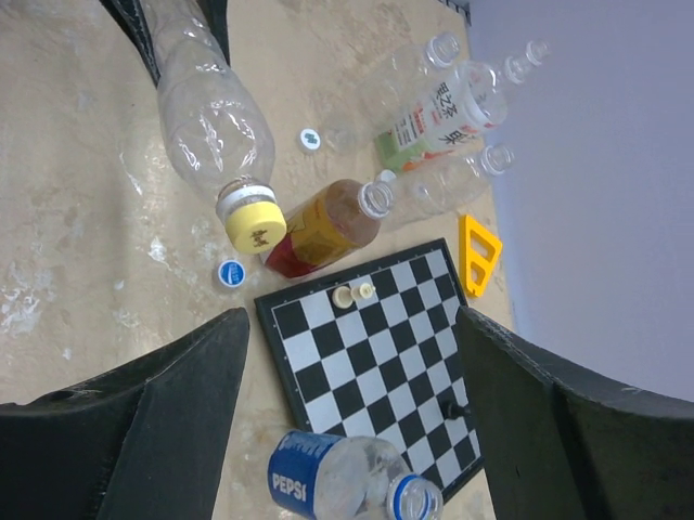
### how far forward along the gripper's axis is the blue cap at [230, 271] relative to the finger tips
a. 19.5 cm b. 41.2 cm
a

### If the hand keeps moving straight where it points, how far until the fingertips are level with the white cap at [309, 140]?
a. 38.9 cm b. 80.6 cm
a

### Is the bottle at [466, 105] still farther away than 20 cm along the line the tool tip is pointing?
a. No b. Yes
b

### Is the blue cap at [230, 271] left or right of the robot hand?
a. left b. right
a

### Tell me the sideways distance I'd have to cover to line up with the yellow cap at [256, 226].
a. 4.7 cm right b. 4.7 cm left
b

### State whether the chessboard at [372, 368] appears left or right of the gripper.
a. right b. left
a

